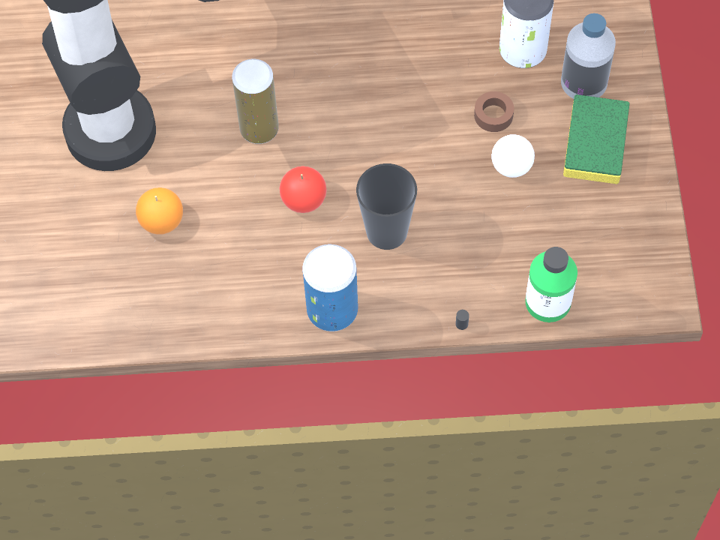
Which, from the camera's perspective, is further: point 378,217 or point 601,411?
point 378,217

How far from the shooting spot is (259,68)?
2.26 metres

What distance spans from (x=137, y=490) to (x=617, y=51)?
35.38 inches

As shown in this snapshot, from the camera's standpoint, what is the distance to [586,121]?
2341mm

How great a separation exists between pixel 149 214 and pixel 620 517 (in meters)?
0.73

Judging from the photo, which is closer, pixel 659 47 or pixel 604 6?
pixel 604 6

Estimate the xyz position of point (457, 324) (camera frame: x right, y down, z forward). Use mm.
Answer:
(124, 69, 2230)

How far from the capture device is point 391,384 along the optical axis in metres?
2.92

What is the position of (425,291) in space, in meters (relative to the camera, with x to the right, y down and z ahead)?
(0.085, 0.028, 2.263)

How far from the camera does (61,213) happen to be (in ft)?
7.62

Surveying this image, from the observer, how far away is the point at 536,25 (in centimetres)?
232.0

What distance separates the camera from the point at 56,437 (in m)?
2.89

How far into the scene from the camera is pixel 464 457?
2.08 m

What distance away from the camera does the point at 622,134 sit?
233.1 cm

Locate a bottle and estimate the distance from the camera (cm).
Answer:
(550, 285), 215.9 cm

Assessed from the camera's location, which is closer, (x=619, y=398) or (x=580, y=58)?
(x=580, y=58)

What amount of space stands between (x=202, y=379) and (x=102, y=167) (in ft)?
2.23

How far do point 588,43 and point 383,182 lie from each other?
12.89 inches
